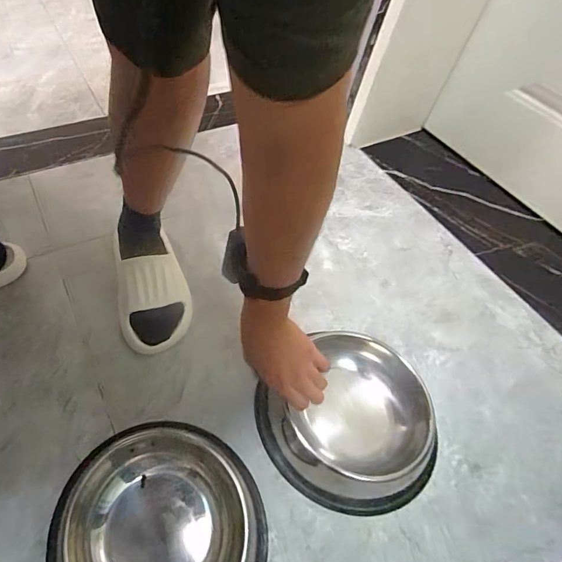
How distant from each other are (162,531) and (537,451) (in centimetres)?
55.8

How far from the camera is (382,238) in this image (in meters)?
0.944

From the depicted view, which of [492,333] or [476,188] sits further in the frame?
[476,188]

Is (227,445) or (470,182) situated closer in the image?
(227,445)

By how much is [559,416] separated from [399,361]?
261 mm

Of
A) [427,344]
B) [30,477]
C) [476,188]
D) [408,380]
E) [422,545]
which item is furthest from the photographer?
[476,188]

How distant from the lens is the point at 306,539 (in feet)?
1.913

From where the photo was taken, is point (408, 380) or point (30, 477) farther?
point (408, 380)

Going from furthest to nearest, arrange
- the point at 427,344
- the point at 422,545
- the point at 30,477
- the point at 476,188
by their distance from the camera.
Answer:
the point at 476,188 → the point at 427,344 → the point at 422,545 → the point at 30,477

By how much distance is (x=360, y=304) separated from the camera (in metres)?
0.831

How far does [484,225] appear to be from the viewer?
103.4 centimetres

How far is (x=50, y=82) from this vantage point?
1.079 meters

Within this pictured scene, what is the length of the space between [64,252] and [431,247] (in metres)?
0.760

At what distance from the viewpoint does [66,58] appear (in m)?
1.263

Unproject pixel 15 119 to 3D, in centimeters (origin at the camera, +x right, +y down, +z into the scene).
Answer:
(-71.0, -43.4, 100.5)

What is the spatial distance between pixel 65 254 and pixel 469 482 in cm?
78.2

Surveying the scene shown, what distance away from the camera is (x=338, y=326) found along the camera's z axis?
79.1 centimetres

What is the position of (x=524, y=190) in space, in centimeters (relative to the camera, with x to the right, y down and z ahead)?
(52.3, -20.4, 103.3)

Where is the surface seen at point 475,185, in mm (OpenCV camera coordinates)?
(456, -235, 1112)

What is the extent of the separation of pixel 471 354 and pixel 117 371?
60.7 centimetres

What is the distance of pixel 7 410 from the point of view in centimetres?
57.6

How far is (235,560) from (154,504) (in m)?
0.123

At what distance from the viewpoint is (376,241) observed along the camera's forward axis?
933 millimetres
